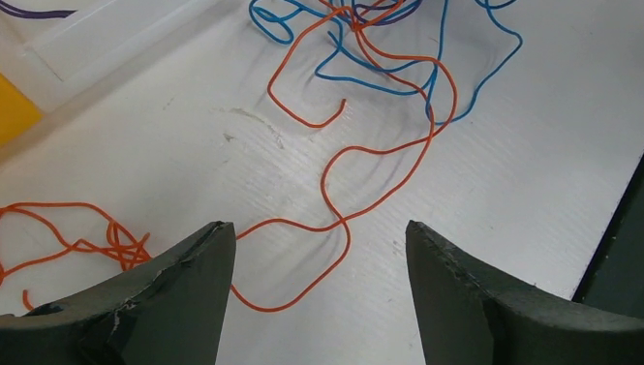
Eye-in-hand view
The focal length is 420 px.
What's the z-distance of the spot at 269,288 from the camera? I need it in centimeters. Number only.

22.9

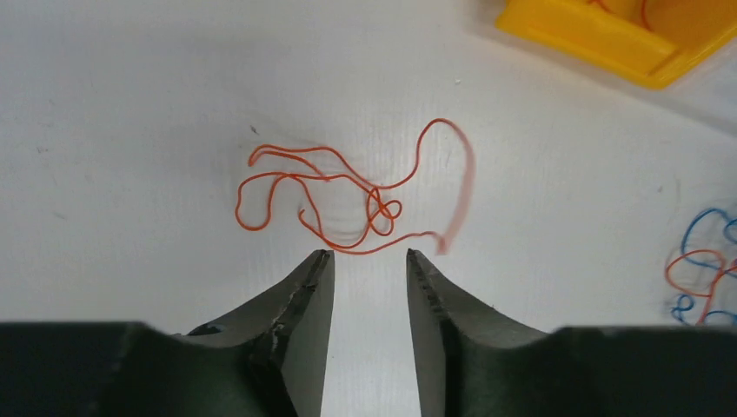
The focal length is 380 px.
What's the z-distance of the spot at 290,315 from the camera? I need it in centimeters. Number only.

8.3

